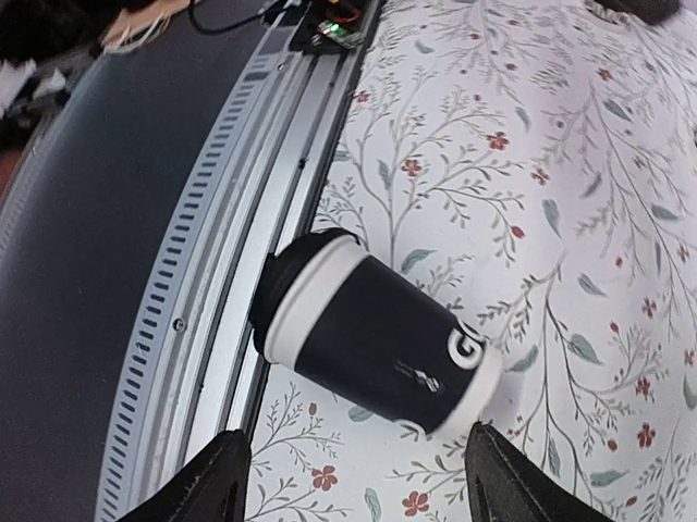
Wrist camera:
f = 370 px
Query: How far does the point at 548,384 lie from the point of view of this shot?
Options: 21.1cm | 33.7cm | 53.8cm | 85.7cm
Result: 21.1cm
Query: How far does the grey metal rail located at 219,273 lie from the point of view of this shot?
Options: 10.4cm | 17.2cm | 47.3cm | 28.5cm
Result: 28.5cm
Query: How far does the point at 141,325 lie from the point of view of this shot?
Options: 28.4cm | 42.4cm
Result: 28.4cm
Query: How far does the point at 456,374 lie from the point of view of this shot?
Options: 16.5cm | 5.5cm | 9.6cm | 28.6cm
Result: 16.5cm
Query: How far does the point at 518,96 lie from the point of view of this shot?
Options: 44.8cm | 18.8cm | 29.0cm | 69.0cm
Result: 29.0cm
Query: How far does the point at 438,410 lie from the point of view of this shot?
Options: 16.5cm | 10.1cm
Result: 16.5cm
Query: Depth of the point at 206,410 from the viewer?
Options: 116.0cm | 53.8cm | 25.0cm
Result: 25.0cm
